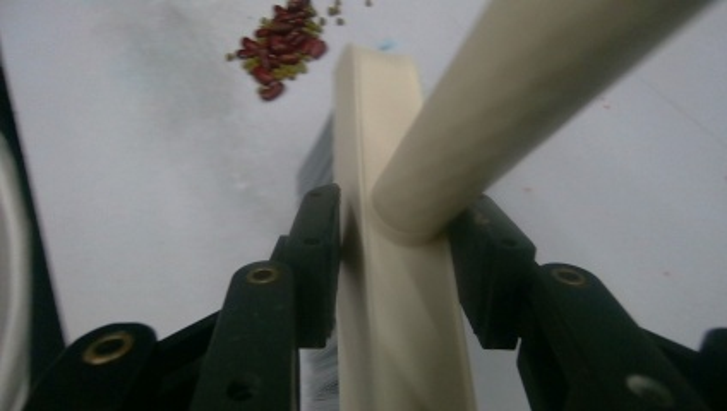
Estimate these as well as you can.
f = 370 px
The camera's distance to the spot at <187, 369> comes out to 2.5 in.
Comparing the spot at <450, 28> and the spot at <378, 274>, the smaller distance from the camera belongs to the spot at <378, 274>.
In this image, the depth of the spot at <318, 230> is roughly 3.3 in.
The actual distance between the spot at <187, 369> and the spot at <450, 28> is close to 10.2 in.
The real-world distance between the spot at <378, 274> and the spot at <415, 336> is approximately 0.6 in.
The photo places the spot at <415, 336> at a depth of 3.1 in.
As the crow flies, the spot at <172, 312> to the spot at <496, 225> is 6.3 in.
